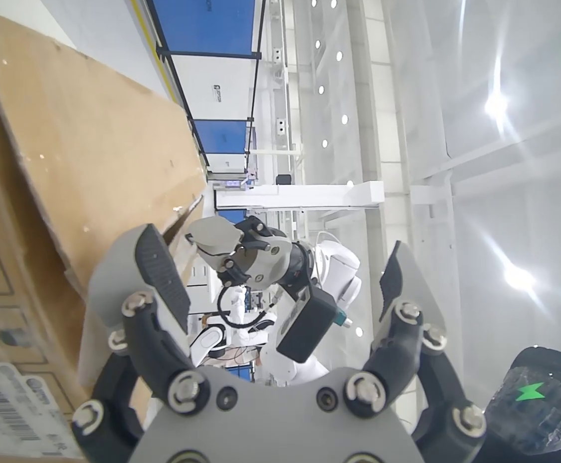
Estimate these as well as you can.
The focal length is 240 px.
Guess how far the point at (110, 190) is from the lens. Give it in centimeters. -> Roughly 12.5cm from the viewpoint.
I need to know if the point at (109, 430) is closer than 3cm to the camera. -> No
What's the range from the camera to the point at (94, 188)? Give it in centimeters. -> 11.2cm from the camera.
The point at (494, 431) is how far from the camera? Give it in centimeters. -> 36.4cm, roughly.
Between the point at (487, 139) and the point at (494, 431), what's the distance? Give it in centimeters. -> Around 503.2cm, point to point.
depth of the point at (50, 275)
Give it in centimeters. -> The point at (50, 275) sits about 9.2cm away.
